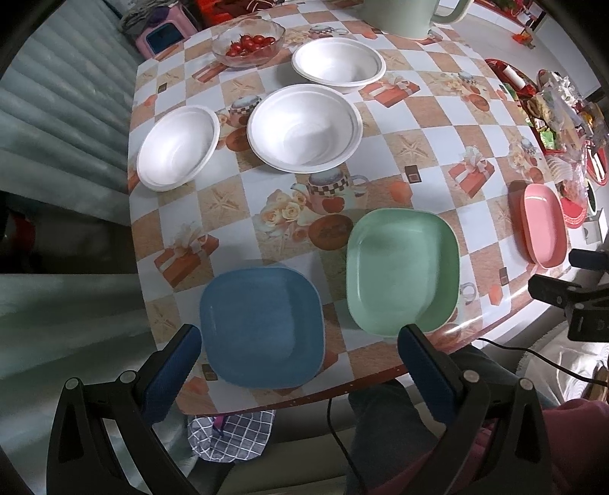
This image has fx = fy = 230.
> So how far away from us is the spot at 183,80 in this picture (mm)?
363 mm
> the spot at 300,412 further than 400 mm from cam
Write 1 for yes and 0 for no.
1
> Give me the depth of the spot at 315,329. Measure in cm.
26.9 cm
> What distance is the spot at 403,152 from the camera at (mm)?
307 mm
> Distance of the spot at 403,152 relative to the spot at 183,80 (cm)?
48.7 cm
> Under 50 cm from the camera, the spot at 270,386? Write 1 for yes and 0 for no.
1
